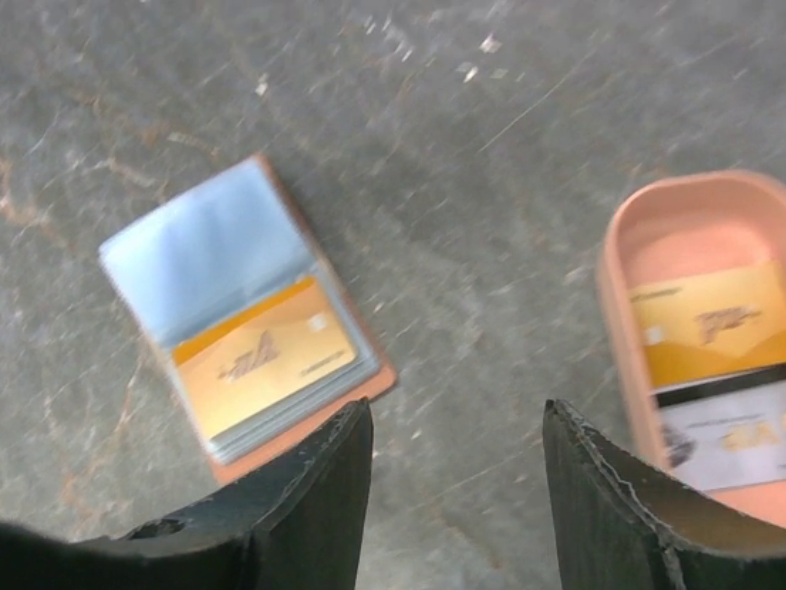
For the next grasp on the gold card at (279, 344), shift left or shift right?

left

